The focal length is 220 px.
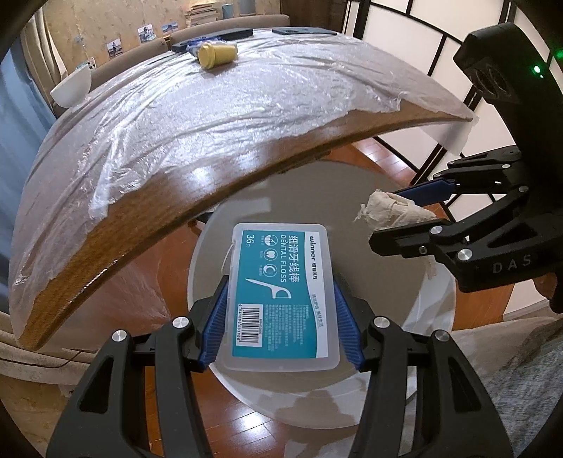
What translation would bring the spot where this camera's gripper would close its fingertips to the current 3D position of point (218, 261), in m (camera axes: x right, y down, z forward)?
(-0.053, -0.008, 0.051)

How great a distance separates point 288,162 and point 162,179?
7.8 centimetres

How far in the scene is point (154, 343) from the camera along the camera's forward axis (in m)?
0.06

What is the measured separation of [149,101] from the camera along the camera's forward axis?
16.5cm

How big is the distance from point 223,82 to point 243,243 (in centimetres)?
17.3

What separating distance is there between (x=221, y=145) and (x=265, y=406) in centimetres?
19.0

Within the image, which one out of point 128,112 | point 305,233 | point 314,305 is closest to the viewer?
point 314,305

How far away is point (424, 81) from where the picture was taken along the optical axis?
0.23m

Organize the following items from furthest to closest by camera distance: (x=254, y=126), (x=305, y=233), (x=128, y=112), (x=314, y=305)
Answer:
(x=128, y=112) > (x=254, y=126) > (x=305, y=233) > (x=314, y=305)

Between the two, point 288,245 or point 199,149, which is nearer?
point 288,245

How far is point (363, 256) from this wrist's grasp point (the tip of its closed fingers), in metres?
0.10

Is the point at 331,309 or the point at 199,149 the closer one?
the point at 331,309

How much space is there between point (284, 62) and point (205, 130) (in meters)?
0.16

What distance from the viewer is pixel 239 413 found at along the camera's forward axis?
1.685 feet

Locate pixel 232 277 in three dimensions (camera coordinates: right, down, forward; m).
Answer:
(-0.021, 0.021, 0.095)

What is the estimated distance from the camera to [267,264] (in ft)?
0.33

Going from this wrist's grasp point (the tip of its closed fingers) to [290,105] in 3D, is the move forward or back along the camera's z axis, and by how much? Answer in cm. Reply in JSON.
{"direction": "forward", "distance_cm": 2.2}

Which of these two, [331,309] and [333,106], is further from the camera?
[333,106]

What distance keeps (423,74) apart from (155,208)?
455mm

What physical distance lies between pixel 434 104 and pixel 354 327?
0.928 feet

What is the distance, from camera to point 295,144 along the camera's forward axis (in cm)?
13.2

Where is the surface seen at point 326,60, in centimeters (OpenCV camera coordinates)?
(6.1, -21.9, 21.2)

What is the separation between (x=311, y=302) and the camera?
0.291ft

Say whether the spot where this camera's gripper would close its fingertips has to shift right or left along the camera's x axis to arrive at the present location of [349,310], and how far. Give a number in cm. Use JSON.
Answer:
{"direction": "right", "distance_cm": 2.8}

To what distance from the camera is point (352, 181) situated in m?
0.21

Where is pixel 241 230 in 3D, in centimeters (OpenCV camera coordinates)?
(-1.9, 0.0, 10.9)

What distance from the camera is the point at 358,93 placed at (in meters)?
0.17
